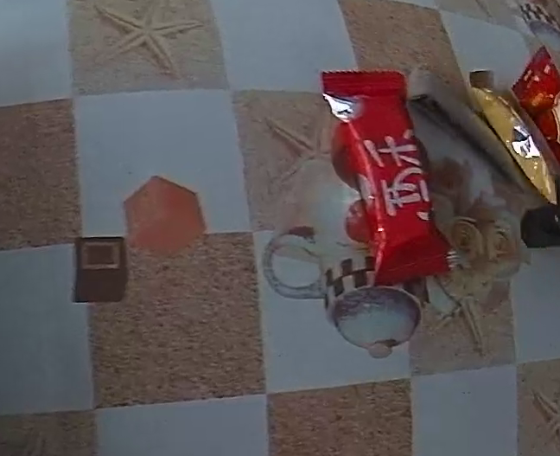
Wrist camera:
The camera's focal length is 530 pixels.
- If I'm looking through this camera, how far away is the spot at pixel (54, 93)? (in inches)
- 8.1 inches
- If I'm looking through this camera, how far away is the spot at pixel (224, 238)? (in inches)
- 8.2 inches
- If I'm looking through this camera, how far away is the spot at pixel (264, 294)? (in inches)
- 8.2 inches
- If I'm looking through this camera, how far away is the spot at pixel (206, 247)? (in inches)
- 8.1 inches
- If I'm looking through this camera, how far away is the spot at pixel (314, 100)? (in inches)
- 9.4 inches
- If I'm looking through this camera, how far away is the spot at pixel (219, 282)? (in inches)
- 8.0 inches
